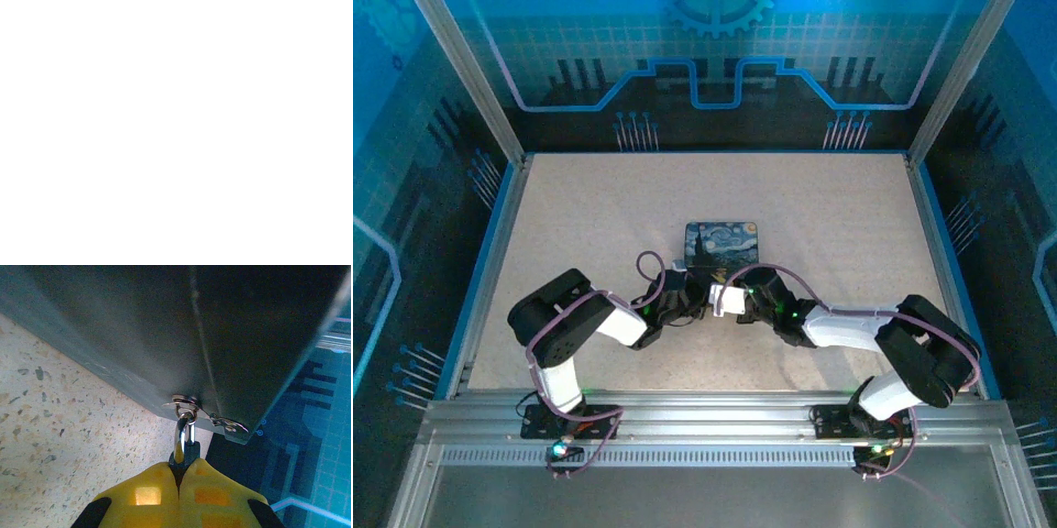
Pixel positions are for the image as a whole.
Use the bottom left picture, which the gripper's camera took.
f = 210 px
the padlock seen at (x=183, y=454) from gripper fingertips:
9 millimetres.
